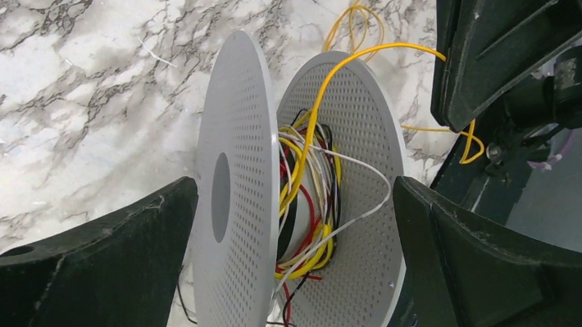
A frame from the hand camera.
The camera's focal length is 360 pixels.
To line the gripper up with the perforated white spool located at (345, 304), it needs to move 24 millimeters to the right.
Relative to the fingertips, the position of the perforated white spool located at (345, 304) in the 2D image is lower.
